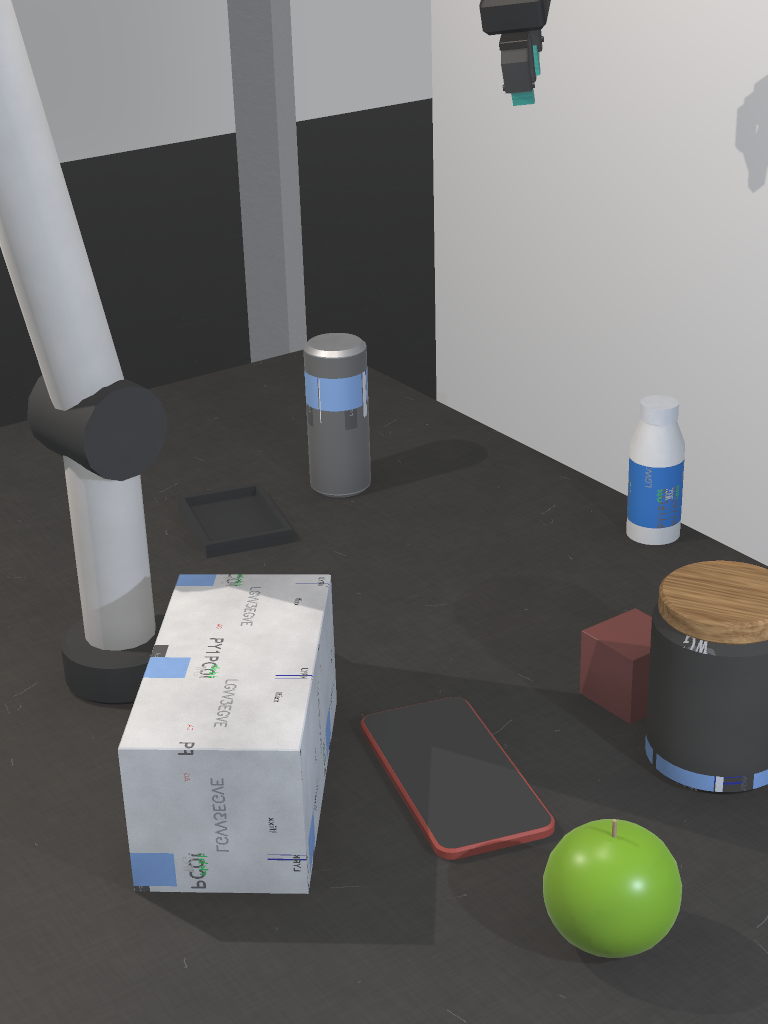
> Please report how much more distance separates the camera from pixel 128,189 than from the bottle at pixel 656,473. No need to be exact.
407 centimeters.
> Give the 3D distance separating the can at pixel 337,414 and the phone at pixel 456,778. No need to be exact.
44 centimeters.
> Is the separation between the box at pixel 232,737 and the camera under 200 centimeters?
Yes.
